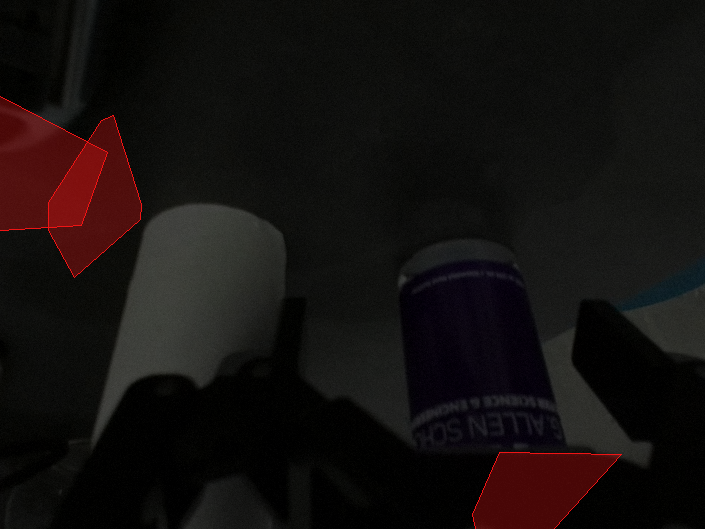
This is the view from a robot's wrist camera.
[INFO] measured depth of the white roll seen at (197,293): 162 mm.
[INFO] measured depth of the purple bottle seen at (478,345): 182 mm.
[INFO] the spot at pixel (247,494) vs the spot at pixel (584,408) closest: The spot at pixel (247,494).
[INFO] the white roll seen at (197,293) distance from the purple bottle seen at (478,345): 94 mm.
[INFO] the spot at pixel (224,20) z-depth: 130 mm.
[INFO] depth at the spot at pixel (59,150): 161 mm.
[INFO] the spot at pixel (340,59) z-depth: 141 mm.
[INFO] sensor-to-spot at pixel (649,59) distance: 145 mm.
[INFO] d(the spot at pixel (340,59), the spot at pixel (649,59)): 83 mm.
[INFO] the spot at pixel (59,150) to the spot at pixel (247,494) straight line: 114 mm.
